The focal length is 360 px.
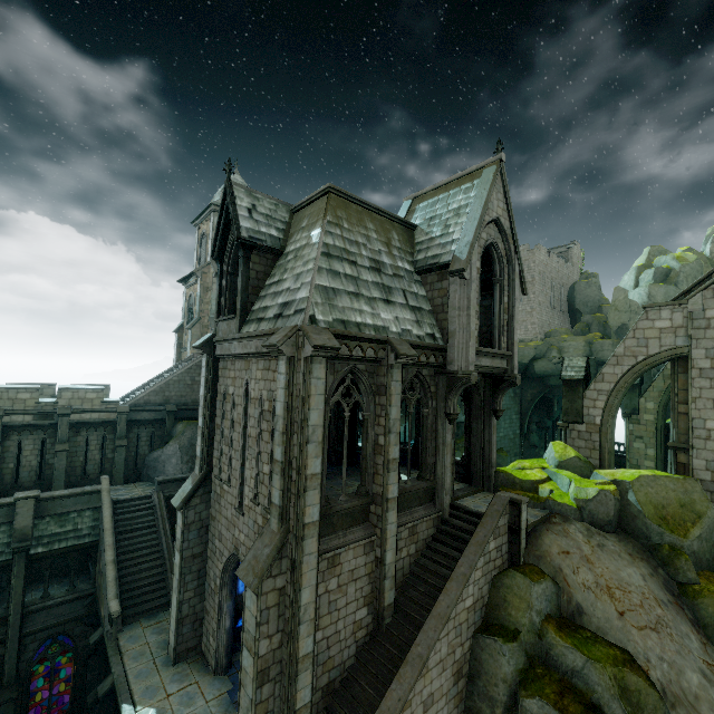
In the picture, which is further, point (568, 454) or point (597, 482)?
point (568, 454)

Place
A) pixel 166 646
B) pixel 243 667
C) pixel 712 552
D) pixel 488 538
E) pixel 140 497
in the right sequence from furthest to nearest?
pixel 140 497
pixel 166 646
pixel 712 552
pixel 488 538
pixel 243 667

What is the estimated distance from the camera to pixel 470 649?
1122 centimetres

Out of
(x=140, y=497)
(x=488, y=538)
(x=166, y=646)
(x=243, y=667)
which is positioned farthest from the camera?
(x=140, y=497)

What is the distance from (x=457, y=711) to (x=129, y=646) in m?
13.0

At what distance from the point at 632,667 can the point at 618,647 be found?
1.86 ft

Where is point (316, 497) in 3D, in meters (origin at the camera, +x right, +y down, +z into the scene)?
(-1.11, 3.83, 9.77)

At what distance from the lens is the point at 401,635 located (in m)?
11.1

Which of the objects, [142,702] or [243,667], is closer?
[243,667]

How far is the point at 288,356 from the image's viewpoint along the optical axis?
393 inches

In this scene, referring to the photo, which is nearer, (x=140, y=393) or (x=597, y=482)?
(x=597, y=482)

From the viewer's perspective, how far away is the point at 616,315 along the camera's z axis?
121ft

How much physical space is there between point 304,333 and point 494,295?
10.3m

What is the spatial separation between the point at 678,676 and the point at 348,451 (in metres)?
14.4

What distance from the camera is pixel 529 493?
15172 millimetres

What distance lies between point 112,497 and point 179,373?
850 cm

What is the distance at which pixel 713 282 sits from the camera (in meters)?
15.0

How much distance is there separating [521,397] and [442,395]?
3304 cm

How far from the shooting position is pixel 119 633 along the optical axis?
1543cm

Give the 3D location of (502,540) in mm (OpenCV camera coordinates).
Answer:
(5165, 6510, 12664)

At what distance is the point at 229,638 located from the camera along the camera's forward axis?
13633 mm

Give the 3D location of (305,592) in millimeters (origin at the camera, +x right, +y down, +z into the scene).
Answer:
(-1379, 6274, 9492)

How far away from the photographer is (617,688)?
952 cm
